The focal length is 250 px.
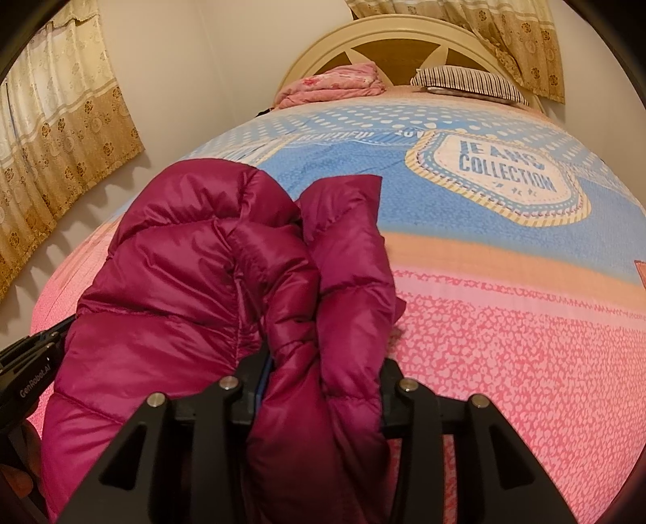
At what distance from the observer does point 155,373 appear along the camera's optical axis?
95 millimetres

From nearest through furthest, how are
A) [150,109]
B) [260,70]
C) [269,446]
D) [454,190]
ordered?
[269,446] < [454,190] < [150,109] < [260,70]

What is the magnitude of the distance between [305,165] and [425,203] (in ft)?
0.670

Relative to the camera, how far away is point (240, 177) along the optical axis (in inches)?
5.37

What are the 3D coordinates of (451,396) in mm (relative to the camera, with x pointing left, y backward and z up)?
(-75, -109, -67)

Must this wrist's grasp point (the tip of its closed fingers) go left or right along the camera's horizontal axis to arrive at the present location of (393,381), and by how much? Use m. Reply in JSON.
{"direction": "right", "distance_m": 0.027}

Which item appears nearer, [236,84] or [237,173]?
[237,173]

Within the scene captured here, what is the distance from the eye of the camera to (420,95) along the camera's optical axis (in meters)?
0.851

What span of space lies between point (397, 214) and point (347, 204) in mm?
129

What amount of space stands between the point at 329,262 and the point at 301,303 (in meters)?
0.023

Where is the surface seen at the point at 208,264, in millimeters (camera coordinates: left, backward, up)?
(56, -120, 6)

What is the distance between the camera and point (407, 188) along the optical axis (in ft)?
0.874

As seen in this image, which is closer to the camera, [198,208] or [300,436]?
[300,436]

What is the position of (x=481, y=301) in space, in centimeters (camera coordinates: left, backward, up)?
(-11.6, -14.5, -1.8)

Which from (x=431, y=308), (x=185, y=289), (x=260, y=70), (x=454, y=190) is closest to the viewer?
(x=185, y=289)

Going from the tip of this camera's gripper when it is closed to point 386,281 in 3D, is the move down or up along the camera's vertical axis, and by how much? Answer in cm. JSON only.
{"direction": "up", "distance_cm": 3.4}

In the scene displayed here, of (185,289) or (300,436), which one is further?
(185,289)

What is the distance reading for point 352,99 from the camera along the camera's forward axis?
0.904 metres

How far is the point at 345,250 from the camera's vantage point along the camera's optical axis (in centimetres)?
10.9

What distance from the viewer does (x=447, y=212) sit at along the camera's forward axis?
0.726ft

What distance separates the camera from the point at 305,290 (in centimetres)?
10.5

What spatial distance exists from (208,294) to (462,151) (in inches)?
16.51

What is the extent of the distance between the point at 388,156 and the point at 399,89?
120.1cm

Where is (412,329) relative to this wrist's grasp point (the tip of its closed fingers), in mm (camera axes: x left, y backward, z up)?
(-60, -15, 2)

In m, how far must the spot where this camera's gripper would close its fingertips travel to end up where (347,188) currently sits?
0.086

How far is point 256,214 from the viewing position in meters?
0.130

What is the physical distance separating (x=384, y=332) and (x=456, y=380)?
0.230 feet
